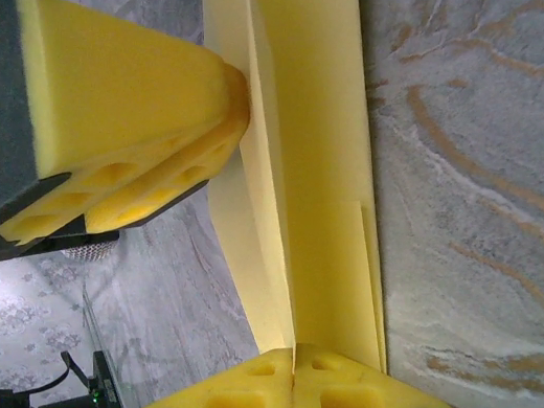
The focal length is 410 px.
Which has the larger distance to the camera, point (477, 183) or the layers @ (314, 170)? That's the layers @ (314, 170).
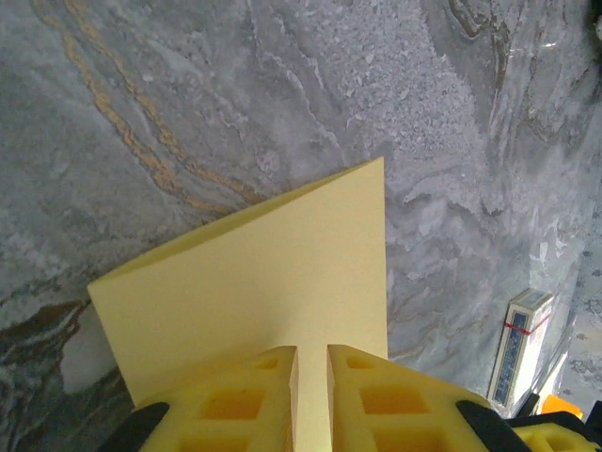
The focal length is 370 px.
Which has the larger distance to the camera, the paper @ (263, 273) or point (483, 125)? That's point (483, 125).
